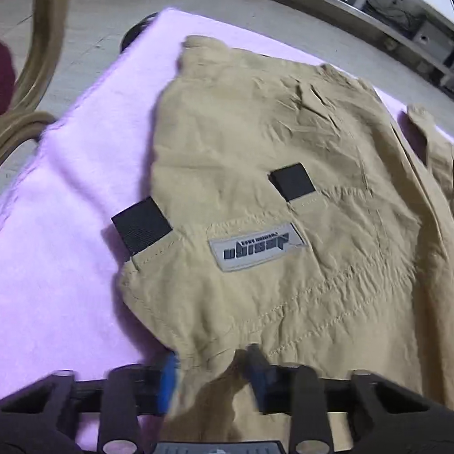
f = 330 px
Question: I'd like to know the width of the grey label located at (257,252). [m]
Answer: 0.019 m.

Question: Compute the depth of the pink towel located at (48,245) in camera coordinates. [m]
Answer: 0.160 m.

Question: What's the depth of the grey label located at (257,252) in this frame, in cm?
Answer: 18.5 cm.

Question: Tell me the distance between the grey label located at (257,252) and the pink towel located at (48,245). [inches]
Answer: 4.5 in.

